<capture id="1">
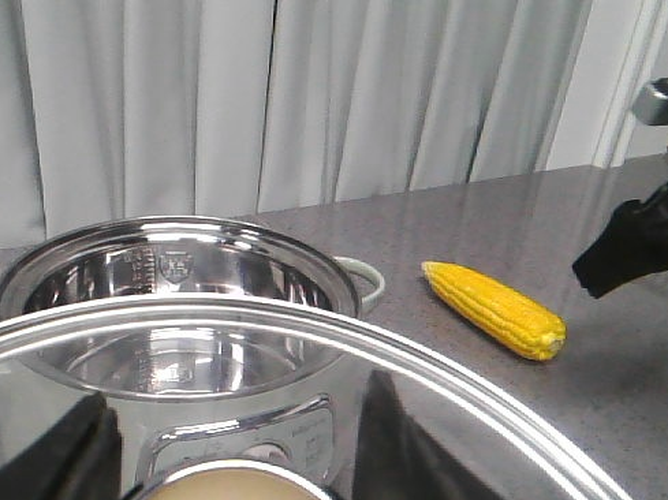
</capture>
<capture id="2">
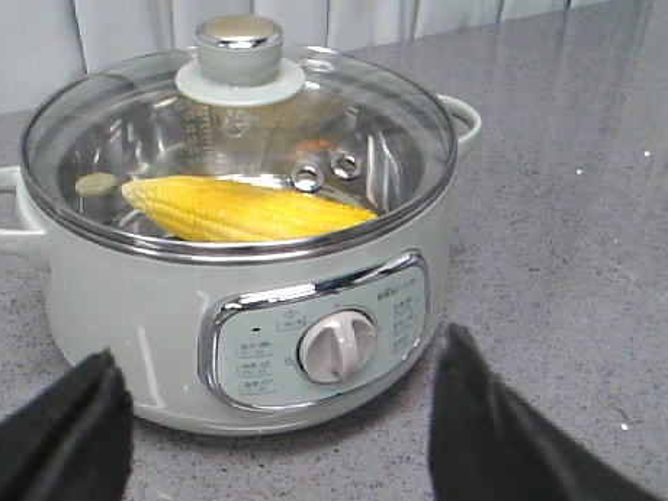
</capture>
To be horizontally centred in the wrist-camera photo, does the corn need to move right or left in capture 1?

left

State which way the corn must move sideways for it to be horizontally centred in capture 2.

right

